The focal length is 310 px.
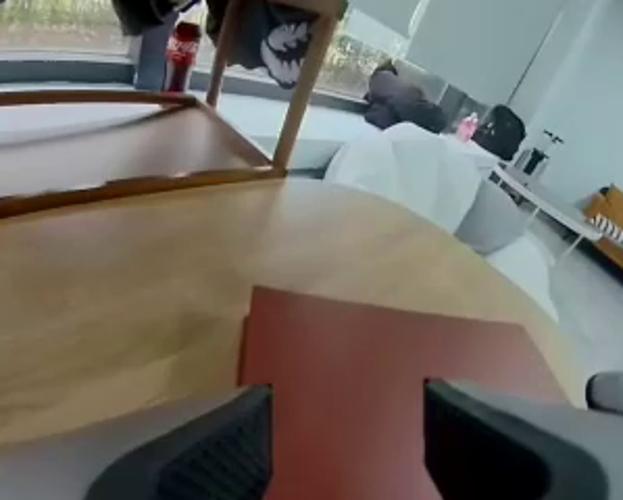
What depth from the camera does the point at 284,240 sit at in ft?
1.007

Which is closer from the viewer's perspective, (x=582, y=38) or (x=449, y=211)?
(x=449, y=211)

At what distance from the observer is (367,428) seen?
148 mm

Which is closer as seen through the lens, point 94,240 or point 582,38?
point 94,240

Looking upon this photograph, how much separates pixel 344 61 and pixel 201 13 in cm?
63.4

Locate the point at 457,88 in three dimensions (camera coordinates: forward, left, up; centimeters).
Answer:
(147.2, -78.4, 88.6)

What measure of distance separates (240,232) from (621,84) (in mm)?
3903

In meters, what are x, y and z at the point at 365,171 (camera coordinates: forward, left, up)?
(0.753, -0.133, 0.194)

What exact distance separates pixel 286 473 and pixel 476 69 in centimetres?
196.1

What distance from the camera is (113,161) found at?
35.9 centimetres

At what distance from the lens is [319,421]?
14.5 cm

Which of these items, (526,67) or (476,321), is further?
(526,67)

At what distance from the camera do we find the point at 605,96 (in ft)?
7.047

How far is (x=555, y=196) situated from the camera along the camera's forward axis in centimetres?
142.7

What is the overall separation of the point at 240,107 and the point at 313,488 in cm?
87.2

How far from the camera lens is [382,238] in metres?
0.371

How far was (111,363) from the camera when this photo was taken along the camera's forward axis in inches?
6.41

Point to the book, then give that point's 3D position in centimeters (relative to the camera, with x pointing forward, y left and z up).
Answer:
[374,390], at (16.7, -3.4, -8.0)
